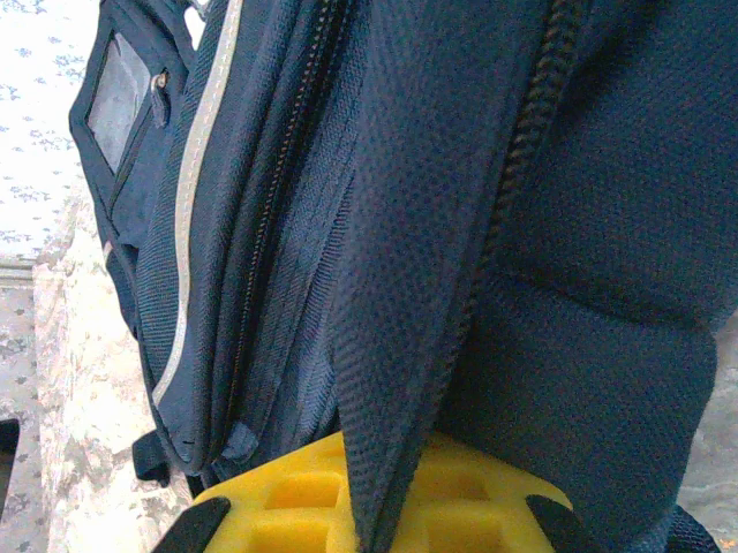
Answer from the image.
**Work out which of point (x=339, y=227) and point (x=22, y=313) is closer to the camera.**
Point (x=339, y=227).

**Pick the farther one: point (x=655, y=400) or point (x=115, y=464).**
Point (x=115, y=464).

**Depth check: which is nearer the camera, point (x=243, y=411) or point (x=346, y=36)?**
Point (x=346, y=36).

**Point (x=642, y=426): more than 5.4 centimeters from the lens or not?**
Yes.

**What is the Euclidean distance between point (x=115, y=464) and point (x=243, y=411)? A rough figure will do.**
39 centimeters.

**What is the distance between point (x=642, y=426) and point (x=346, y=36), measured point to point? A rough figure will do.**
9 centimeters.

